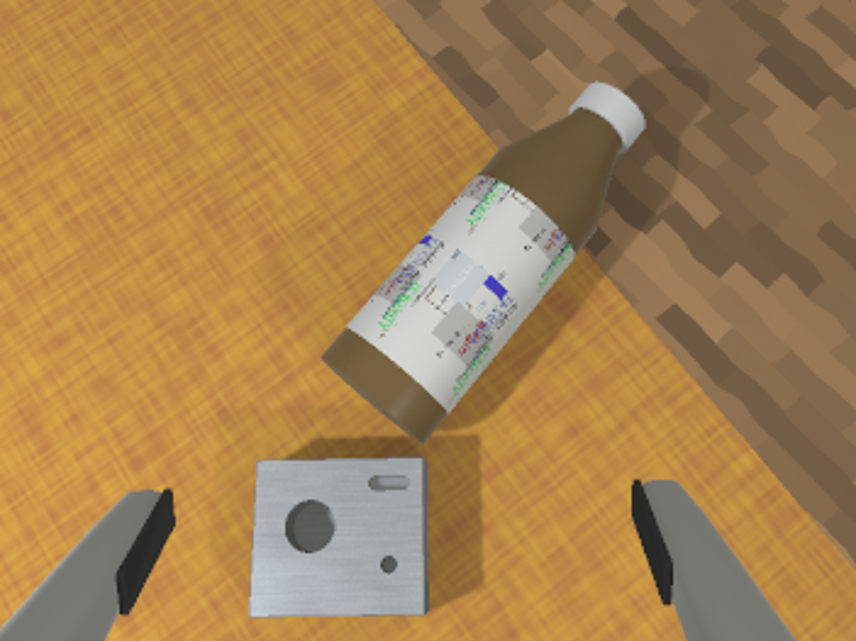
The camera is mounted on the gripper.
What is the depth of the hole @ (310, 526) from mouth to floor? Around 17 millimeters.
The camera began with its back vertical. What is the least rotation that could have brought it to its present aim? Around 76°.
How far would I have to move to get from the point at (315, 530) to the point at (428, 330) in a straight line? Around 94 millimeters.
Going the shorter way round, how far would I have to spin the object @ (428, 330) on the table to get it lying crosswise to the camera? Around 50°.
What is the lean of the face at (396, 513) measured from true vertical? Around 90°.
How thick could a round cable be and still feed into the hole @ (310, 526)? Around 19 millimeters.
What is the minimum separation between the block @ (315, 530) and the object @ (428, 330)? Around 5 millimeters.
